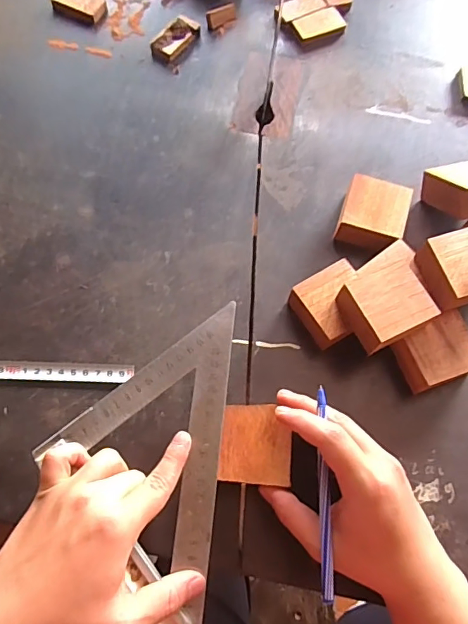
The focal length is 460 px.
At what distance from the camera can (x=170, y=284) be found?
418 mm

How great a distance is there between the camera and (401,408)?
1.267ft

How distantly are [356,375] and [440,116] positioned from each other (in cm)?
30.3

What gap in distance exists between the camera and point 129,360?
387mm

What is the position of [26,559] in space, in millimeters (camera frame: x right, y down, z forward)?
(-124, 149, 260)

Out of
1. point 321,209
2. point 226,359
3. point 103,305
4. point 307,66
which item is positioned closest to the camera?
point 226,359

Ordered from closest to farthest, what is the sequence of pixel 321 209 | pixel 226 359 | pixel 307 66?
pixel 226 359, pixel 321 209, pixel 307 66

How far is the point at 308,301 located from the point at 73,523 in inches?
9.50

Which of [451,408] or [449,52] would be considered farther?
[449,52]

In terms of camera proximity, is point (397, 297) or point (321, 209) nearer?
point (397, 297)

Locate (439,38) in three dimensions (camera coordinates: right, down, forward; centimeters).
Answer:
(22.8, -30.1, 55.8)

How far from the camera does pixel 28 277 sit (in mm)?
412

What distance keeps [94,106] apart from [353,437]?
1.349 feet

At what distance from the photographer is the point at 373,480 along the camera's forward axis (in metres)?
0.28

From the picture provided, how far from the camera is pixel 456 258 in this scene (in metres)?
0.38

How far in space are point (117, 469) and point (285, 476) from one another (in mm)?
122

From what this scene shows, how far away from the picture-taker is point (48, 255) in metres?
0.42

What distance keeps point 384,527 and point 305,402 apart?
0.319ft

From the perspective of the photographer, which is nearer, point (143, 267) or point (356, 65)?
point (143, 267)

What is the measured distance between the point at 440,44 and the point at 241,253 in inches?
13.67

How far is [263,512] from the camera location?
346mm

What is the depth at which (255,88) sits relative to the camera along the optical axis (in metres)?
0.51

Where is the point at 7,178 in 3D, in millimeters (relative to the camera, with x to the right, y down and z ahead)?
(-217, -126, 453)
